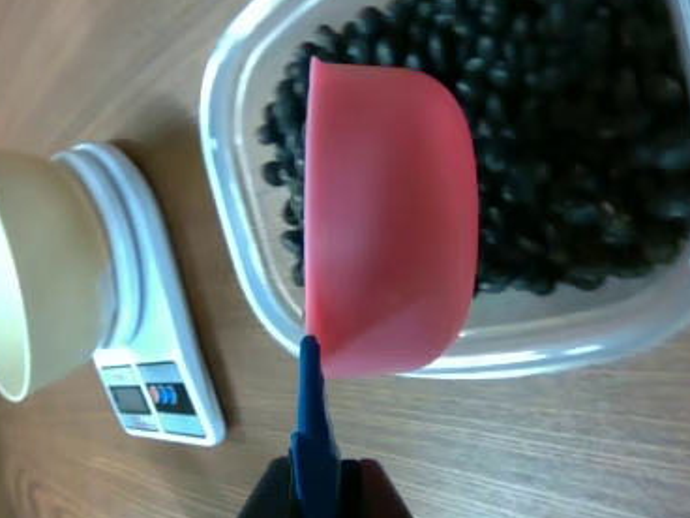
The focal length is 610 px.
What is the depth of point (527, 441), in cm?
23.4
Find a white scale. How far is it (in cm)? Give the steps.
Pixel: (150, 363)
Edge pixels: (84, 143), (173, 439)
Span in the image = sqrt((173 - 84)^2 + (439 - 143)^2) = 309 px
Real span ≈ 21.5 cm
Distance from the camera = focal length * real span / span in the image = 610 * 21.5 / 309 = 42.4 cm
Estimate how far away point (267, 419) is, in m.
0.367
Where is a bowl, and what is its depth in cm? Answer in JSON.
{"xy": [529, 335], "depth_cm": 14.3}
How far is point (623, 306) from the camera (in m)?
0.127
